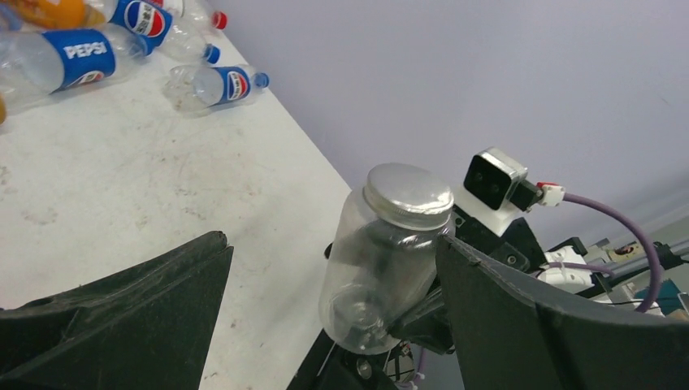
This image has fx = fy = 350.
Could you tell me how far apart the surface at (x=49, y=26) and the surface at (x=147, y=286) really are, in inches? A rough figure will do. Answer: 20 inches.
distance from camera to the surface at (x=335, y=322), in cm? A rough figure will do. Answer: 24 centimetres.
